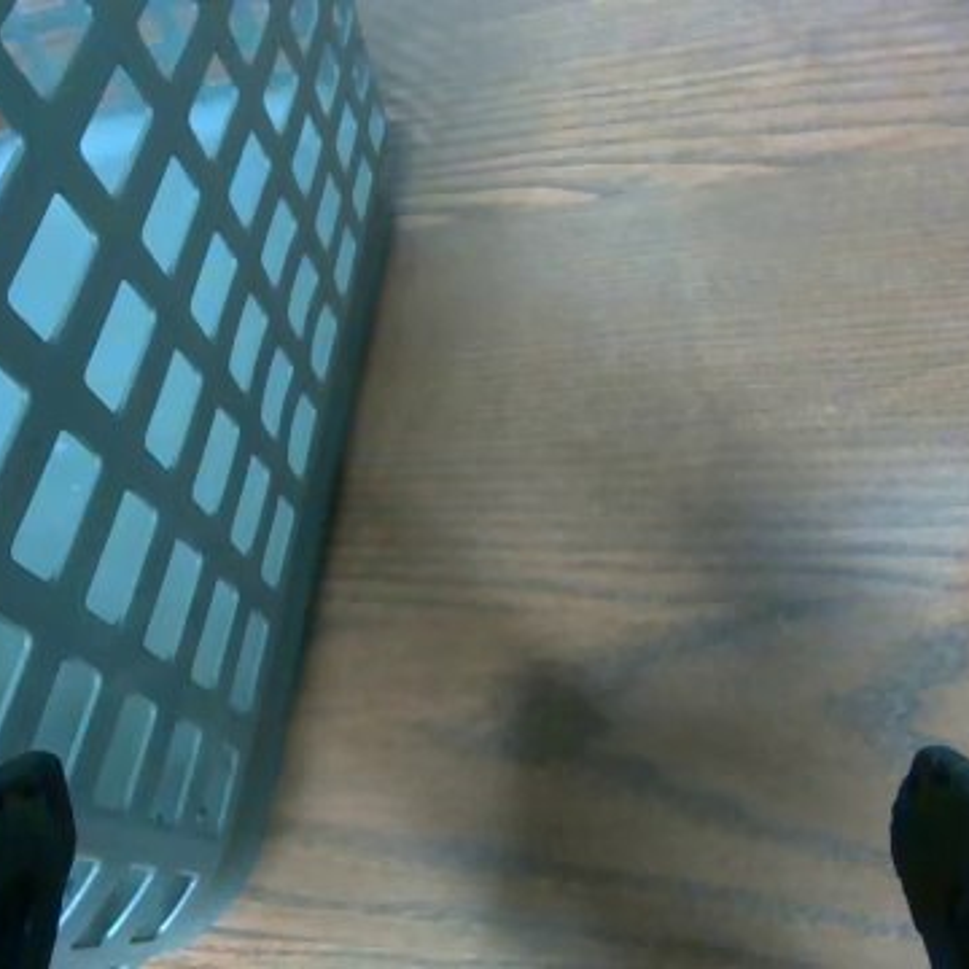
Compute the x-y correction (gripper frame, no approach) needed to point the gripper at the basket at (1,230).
left: 3.0 inches and up: 1.9 inches
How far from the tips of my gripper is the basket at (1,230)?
approximately 4.5 inches
